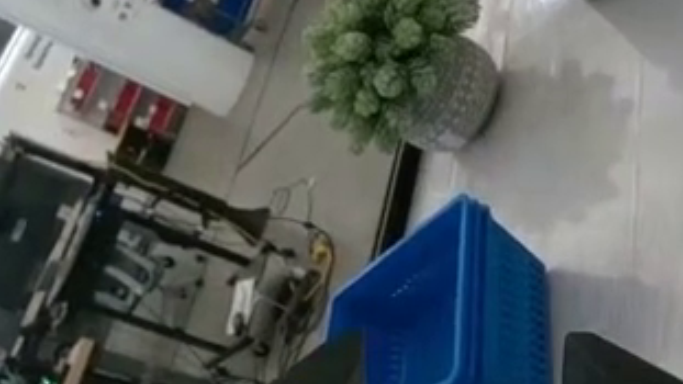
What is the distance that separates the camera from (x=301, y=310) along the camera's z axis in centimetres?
323.8

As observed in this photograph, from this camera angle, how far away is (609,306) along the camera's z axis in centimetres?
34.7

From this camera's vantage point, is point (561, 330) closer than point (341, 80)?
Yes

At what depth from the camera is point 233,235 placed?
166.77 inches

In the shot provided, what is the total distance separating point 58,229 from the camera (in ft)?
10.824

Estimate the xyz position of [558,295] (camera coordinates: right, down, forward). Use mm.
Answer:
(122, 58, 388)

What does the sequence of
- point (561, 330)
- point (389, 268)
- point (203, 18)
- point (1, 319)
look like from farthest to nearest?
point (203, 18), point (1, 319), point (389, 268), point (561, 330)

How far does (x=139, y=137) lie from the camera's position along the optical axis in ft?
17.546

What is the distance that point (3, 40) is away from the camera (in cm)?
497.5

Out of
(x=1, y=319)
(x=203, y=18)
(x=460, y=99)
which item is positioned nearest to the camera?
(x=460, y=99)

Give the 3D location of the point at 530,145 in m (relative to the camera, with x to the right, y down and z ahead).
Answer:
(0.130, -0.031, 0.480)

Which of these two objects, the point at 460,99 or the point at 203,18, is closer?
the point at 460,99

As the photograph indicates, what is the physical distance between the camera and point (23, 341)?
3.016 m

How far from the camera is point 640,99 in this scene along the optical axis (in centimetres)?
39.3

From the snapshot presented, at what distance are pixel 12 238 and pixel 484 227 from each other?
321.9cm

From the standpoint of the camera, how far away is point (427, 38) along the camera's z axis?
0.505 m

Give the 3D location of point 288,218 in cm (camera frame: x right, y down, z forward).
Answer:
(-27.6, 14.7, 390.1)

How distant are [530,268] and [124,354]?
11.719ft

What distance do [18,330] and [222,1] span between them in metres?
2.757

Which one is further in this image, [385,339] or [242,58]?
[242,58]

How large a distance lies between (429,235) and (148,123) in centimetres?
518.8

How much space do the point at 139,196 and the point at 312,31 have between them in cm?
346.8

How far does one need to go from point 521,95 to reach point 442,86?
6.0cm
